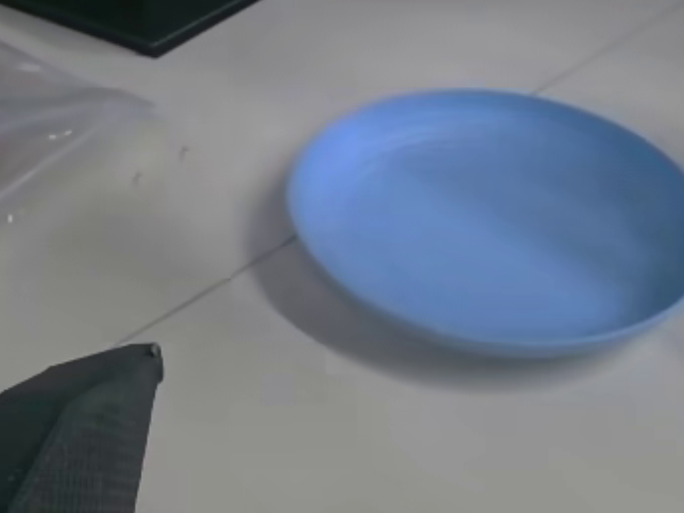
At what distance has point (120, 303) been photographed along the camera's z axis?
1.086ft

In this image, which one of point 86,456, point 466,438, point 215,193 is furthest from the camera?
point 215,193

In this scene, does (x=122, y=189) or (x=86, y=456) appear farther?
(x=122, y=189)

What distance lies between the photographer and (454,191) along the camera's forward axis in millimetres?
390

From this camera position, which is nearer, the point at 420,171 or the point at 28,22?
the point at 420,171

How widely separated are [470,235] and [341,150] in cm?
8.2

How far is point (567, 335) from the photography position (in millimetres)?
312

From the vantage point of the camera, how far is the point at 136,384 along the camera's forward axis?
0.300 feet

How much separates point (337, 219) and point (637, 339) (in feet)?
0.462

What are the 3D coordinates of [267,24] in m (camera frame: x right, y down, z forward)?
(-0.051, -0.158, 0.553)

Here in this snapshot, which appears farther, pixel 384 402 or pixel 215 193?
pixel 215 193

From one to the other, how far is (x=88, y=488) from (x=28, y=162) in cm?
34.7

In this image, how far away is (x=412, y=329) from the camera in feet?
0.976

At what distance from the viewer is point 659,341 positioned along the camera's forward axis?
31.7 cm

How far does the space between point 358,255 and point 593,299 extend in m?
0.102

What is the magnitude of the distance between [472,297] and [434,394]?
0.178 ft

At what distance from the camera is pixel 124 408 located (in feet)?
0.287

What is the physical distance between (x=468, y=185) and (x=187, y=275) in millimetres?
145

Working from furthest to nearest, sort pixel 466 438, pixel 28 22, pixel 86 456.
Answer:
pixel 28 22
pixel 466 438
pixel 86 456

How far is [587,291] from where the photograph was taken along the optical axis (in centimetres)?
33.4

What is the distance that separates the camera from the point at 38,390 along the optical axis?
3.09 inches

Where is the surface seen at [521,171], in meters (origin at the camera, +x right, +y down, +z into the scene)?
(0.092, -0.043, 0.405)

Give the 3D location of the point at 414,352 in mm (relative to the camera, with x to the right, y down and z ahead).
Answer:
(29, 38, 310)
